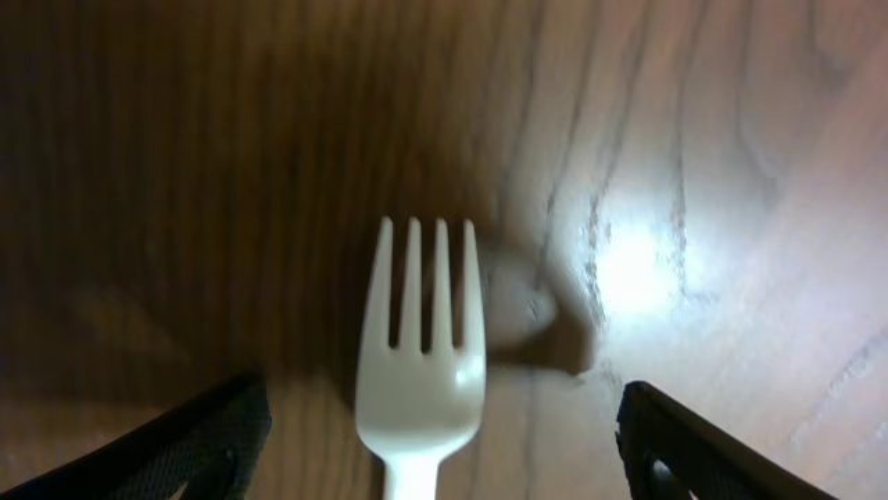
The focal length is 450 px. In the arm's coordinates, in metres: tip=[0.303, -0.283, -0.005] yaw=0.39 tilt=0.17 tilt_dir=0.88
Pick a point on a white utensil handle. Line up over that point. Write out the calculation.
White utensil handle: pixel (411, 474)
Spot straight below the gripper: (438, 413)
Offset right in the picture ~ -0.006 m
Offset up in the picture ~ -0.015 m
Picture right, in the arm's axes = (cos(yaw), sin(yaw)) = (cos(0.39), sin(0.39)) = (0.925, 0.380)
Picture up, in the arm's axes = (-sin(yaw), cos(yaw)) = (-0.380, 0.925)
Move = offset right * picture right + offset up * picture up = -0.006 * (0.925, 0.380) + (-0.015) * (-0.380, 0.925) = (0.000, -0.016) m
New position = tip + move = (0.303, -0.283) + (0.000, -0.016) = (0.303, -0.299) m
Length of the move = sqrt(0.000**2 + (-0.016)**2) = 0.016 m
Lined up before the move (within 0.02 m)? 0.016 < 0.02, so yes
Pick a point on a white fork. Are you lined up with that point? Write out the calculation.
White fork: pixel (421, 389)
Spot straight below the gripper: (438, 413)
Offset right in the picture ~ -0.004 m
Offset up in the picture ~ 0.010 m
Picture right, in the arm's axes = (cos(yaw), sin(yaw)) = (cos(0.39), sin(0.39)) = (0.925, 0.380)
Picture up, in the arm's axes = (-sin(yaw), cos(yaw)) = (-0.380, 0.925)
Move = offset right * picture right + offset up * picture up = -0.004 * (0.925, 0.380) + 0.010 * (-0.380, 0.925) = (-0.007, 0.008) m
New position = tip + move = (0.303, -0.283) + (-0.007, 0.008) = (0.296, -0.275) m
Length of the move = sqrt((-0.007)**2 + 0.008**2) = 0.011 m
Lined up (within 0.02 m)? 0.011 < 0.02, so yes
